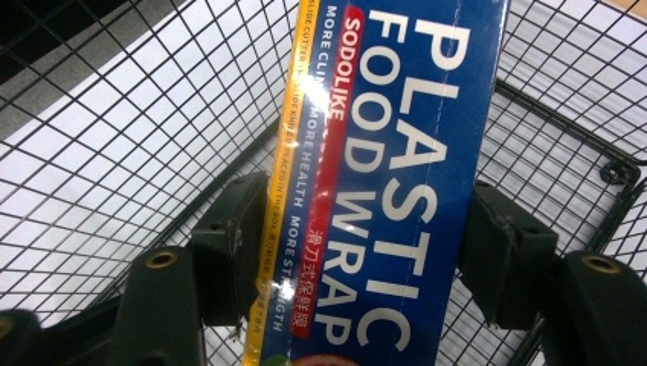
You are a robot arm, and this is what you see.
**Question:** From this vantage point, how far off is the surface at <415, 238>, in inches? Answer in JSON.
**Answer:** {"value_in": 2.9}

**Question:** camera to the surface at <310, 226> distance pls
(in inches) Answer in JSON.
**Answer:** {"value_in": 3.0}

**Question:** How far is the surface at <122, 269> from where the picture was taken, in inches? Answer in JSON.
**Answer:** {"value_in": 8.1}

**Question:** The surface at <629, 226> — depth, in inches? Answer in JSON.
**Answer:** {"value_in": 7.8}

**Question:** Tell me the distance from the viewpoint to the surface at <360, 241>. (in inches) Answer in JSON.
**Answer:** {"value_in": 3.0}

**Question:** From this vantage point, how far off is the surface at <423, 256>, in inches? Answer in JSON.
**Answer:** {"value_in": 3.0}

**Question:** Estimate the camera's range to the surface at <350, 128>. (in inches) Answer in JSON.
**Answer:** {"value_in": 2.9}

